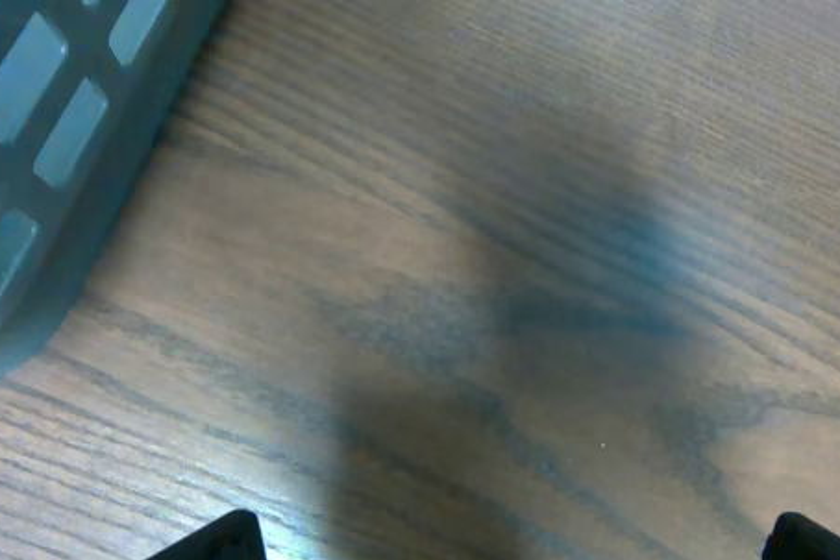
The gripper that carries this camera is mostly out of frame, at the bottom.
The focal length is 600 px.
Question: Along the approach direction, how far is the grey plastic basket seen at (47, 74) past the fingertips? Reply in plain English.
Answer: Along where the gripper points, the separation between its tips and the grey plastic basket is 72 millimeters.

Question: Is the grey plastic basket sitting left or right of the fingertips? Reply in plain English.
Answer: To line up with the grey plastic basket, the gripper must shift left.

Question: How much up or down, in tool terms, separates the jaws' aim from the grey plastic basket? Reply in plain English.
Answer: In the eye-in-hand camera, the up/down gap between the gripper's aim and the grey plastic basket is 66 millimeters up.

